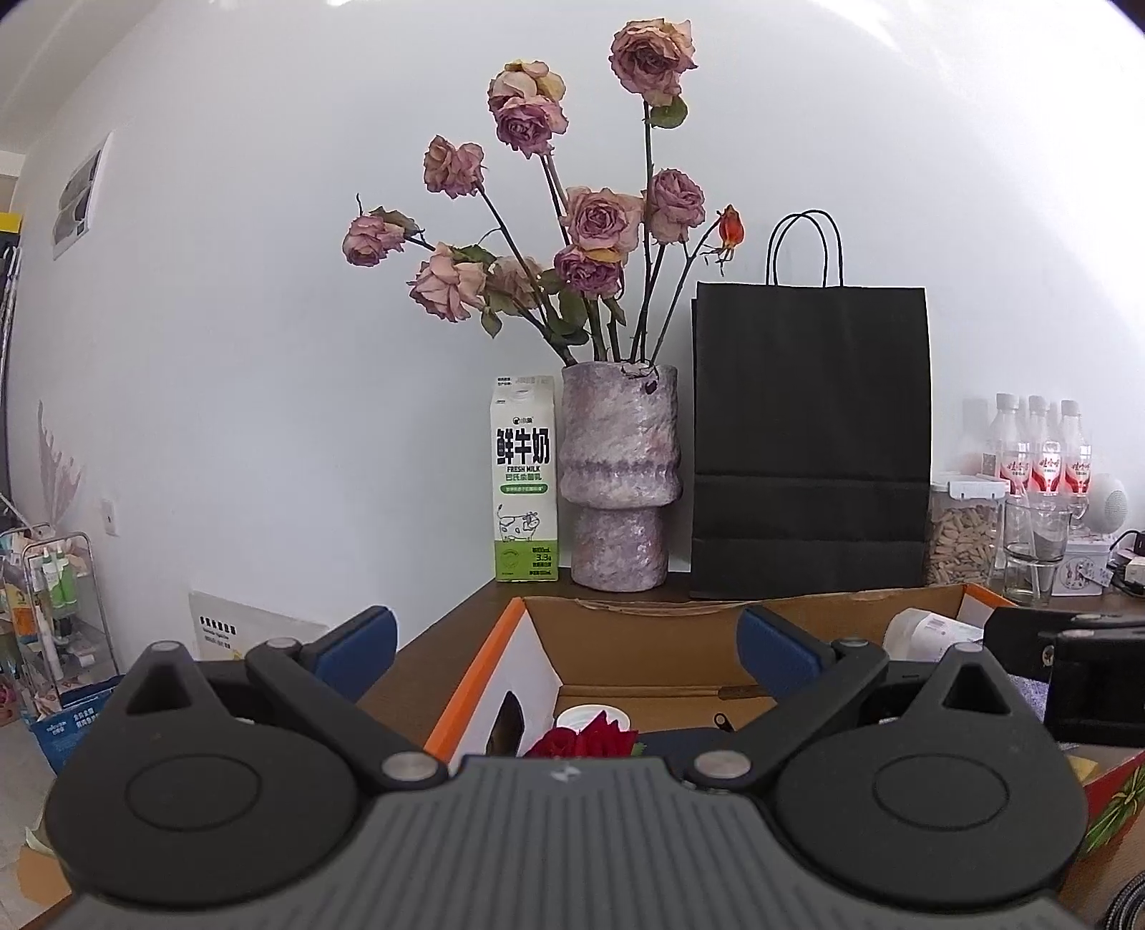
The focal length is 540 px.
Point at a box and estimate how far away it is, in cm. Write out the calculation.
Pixel: (522, 415)
Edges: (521, 377), (526, 580)
Size in the image = √((526 - 521)² + (580 - 377)²) = 203 px
Physical size ≈ 23.1 cm
Distance = focal length × physical size / size in the image = 540 × 23.1 / 203 = 61.4 cm
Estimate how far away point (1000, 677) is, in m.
0.070
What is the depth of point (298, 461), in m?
0.794
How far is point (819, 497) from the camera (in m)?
0.497
